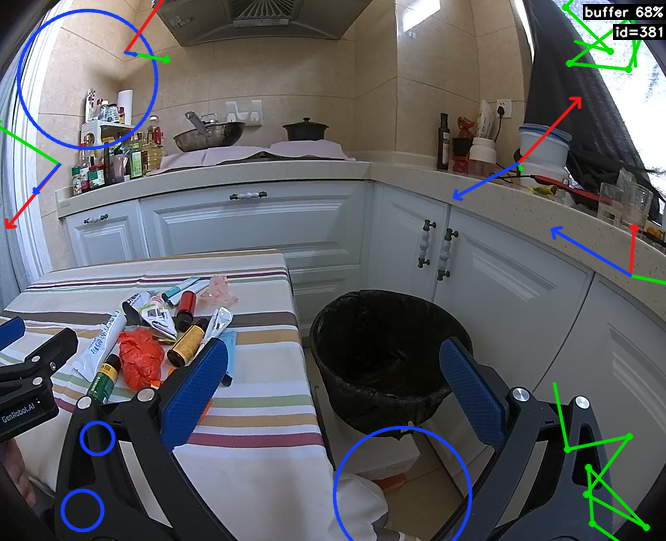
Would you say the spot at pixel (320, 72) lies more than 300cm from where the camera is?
no
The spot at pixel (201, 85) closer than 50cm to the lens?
no
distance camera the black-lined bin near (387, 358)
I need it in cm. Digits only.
53.7
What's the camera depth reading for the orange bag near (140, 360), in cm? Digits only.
17.5
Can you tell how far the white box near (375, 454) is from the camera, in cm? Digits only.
42.4
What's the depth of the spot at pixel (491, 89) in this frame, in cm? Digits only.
76.1
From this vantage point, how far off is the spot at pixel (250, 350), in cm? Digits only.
26.0
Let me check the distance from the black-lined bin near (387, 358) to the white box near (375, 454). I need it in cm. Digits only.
21.8
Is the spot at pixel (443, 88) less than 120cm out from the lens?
yes
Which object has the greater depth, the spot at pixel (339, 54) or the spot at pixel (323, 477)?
spot at pixel (339, 54)
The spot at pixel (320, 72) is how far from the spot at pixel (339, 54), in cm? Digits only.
16.6
